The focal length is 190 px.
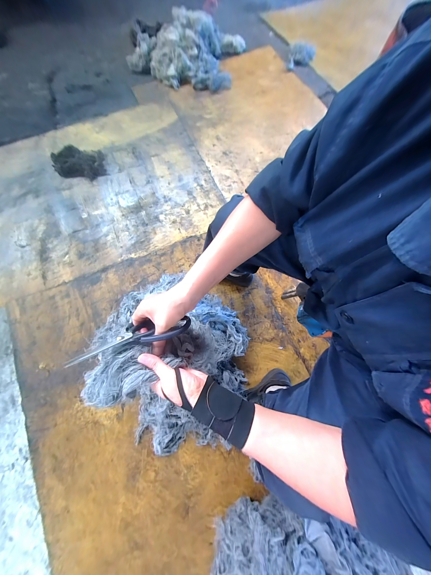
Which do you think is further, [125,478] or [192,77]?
[192,77]

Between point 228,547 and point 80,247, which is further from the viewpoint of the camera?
point 80,247

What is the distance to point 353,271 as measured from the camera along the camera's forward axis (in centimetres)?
24.5

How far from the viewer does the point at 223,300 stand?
0.806 m

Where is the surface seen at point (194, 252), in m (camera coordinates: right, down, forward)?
(-0.096, -0.163, 0.872)

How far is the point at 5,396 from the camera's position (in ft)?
2.287

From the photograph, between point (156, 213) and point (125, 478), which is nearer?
point (125, 478)

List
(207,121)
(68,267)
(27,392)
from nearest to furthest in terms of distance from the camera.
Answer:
(27,392)
(68,267)
(207,121)

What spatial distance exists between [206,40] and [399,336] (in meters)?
1.780

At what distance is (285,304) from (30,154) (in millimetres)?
1608

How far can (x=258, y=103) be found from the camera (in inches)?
43.46

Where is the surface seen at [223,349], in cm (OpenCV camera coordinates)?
(3.0, 22.0, 66.8)

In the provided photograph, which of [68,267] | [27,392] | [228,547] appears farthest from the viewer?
[68,267]

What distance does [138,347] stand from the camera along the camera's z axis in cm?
31.0

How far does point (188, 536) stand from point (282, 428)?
719mm

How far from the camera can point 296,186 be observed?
0.252m

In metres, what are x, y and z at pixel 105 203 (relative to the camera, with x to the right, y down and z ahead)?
(-0.563, -0.430, 0.957)

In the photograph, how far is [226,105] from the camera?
1.118 metres

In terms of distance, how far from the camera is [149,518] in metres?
0.613

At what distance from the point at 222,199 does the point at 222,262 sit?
2.451 feet

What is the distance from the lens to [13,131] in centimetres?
112.1

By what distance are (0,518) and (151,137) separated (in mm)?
1690

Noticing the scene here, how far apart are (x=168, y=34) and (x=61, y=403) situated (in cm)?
202.8
